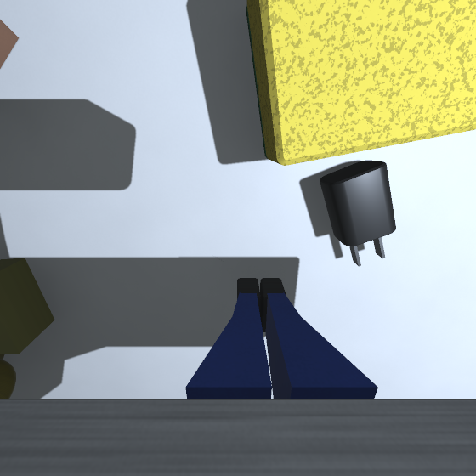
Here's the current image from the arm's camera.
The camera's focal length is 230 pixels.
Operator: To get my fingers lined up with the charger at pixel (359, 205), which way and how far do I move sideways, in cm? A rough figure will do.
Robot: Around 4 centimetres right.
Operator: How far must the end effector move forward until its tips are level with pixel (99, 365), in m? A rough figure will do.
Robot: 0.03 metres or so.
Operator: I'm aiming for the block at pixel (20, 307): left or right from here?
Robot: Left for the block at pixel (20, 307).
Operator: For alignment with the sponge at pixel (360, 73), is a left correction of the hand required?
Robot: No
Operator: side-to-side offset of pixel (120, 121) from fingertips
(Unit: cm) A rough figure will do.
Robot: Maybe 7 centimetres left.
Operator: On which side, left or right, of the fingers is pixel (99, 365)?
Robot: Easy: left.
